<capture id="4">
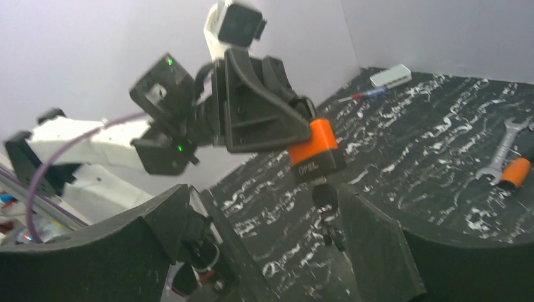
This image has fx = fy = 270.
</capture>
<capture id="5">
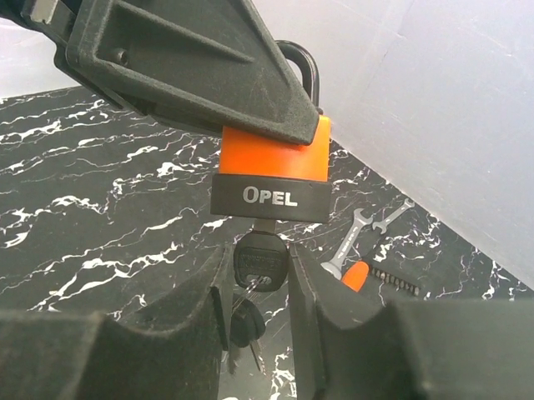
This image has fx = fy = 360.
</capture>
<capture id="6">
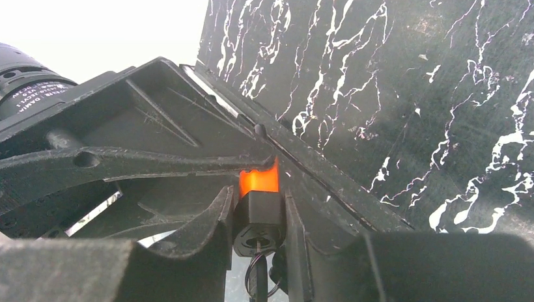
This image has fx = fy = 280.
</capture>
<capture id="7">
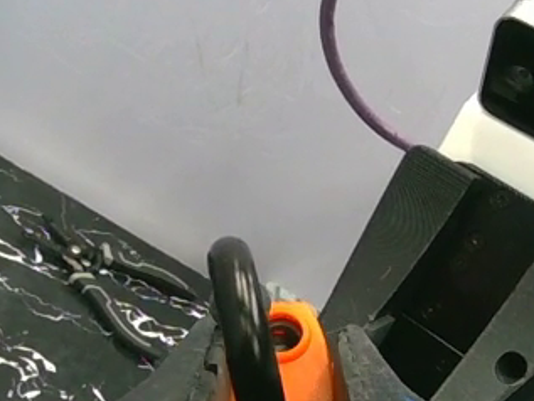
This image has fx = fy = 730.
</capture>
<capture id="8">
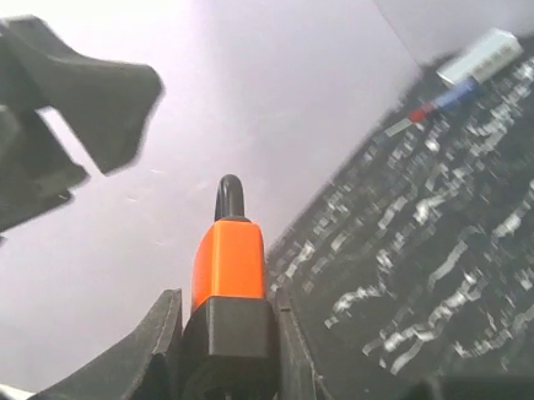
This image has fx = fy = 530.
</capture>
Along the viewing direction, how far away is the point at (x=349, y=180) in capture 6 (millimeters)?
The depth is 327 mm.

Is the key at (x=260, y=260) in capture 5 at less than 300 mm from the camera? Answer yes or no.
yes

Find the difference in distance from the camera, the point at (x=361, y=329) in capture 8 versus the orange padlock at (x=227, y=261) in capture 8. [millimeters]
426 mm behind.

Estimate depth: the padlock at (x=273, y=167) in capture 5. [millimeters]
Roughly 134 mm.

